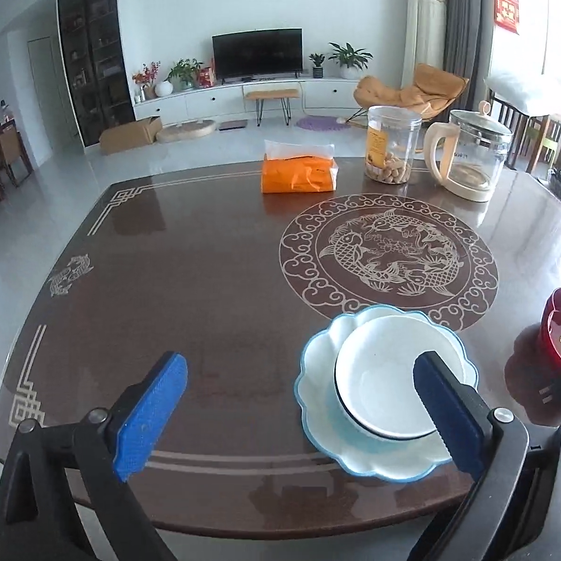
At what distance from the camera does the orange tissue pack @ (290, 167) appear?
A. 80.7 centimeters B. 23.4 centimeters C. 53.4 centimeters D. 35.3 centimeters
C. 53.4 centimeters
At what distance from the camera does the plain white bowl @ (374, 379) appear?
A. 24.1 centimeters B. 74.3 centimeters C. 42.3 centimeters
A. 24.1 centimeters
